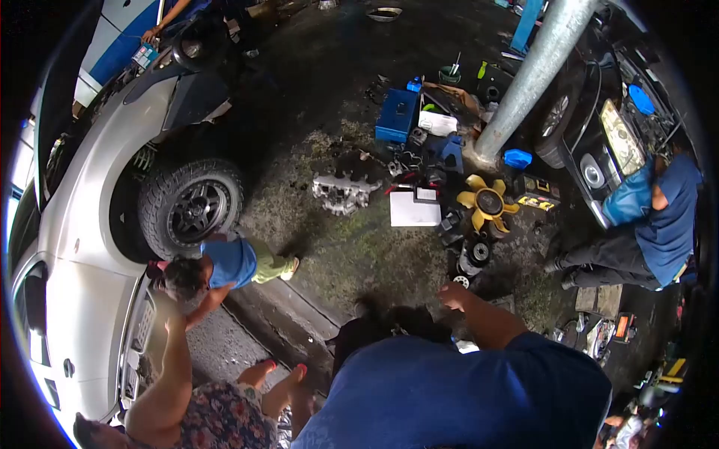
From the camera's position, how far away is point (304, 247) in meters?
1.442

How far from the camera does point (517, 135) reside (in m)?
1.471

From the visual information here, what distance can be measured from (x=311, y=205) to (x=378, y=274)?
628 mm

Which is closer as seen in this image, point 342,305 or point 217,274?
point 217,274

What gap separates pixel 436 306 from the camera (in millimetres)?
1303

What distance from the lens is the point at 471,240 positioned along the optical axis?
4.219 ft

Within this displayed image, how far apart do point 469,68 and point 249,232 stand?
7.660ft

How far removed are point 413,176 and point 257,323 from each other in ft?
4.872

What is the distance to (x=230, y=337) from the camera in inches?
55.07

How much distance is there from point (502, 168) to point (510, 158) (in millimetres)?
111

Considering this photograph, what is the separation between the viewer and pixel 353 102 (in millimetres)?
1673

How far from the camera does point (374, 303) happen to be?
1.360 meters

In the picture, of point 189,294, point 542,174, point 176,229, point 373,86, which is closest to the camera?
point 189,294

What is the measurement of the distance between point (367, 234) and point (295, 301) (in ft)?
2.133

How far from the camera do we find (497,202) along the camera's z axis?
1289 mm

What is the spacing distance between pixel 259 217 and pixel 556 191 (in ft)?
7.193

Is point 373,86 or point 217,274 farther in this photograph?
point 373,86

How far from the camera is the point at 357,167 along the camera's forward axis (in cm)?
146.4

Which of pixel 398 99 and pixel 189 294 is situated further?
pixel 398 99

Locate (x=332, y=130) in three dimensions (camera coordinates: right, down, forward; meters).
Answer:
(-0.216, -0.816, 1.660)

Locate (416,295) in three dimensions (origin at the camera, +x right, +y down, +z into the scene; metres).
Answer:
(0.343, 0.370, 1.342)

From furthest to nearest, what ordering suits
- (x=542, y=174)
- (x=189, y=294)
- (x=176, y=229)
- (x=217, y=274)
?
(x=542, y=174), (x=176, y=229), (x=217, y=274), (x=189, y=294)

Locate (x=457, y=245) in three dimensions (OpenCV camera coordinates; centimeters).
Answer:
(59.4, 6.3, 131.6)
